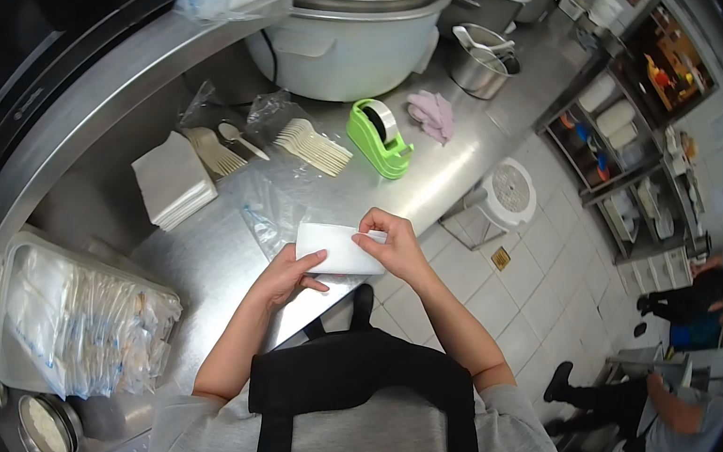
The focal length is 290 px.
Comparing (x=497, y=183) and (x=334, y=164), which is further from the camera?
(x=497, y=183)

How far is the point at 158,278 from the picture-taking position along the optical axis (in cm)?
45.3

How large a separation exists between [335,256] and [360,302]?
0.89 meters

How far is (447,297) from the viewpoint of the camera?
37.5 centimetres

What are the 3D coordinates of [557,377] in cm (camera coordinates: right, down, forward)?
(125.4, 93.3, 131.1)

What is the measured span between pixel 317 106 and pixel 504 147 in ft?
4.72

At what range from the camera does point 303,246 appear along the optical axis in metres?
0.39

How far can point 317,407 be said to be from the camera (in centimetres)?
21.8

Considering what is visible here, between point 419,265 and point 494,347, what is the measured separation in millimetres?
172

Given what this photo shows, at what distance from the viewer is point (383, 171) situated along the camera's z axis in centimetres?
57.2

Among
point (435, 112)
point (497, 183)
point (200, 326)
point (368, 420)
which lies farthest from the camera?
point (497, 183)

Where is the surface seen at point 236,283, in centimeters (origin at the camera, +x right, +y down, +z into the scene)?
(-22.3, 10.5, 48.0)

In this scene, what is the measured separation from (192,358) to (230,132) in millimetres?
459

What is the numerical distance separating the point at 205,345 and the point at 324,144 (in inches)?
17.84

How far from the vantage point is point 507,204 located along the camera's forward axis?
3.475ft

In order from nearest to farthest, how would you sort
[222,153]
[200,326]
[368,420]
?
[368,420] → [200,326] → [222,153]

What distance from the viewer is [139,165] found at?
445mm

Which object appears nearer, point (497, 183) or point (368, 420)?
point (368, 420)

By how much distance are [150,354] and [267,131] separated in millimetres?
483

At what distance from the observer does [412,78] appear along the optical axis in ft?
2.14

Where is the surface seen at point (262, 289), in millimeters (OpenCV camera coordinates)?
(-131, 86, 365)

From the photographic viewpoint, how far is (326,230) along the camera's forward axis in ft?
1.30

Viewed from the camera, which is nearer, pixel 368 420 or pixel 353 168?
pixel 368 420
